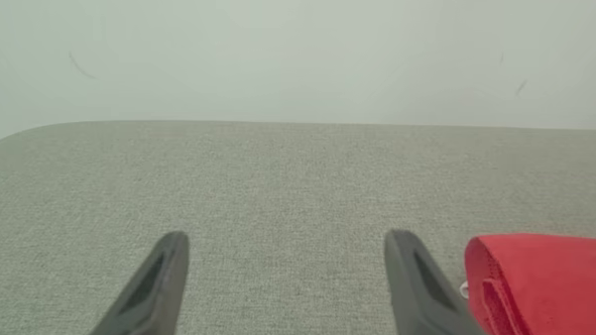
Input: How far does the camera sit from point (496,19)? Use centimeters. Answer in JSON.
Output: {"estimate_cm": 63.9}
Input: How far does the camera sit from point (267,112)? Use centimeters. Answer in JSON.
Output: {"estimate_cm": 68.6}
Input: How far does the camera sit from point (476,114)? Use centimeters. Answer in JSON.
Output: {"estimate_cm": 68.7}
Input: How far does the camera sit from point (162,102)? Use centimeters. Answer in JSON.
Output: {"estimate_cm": 68.1}
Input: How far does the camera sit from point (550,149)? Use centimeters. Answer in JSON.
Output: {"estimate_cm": 43.5}
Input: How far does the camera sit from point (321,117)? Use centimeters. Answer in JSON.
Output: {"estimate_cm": 69.0}
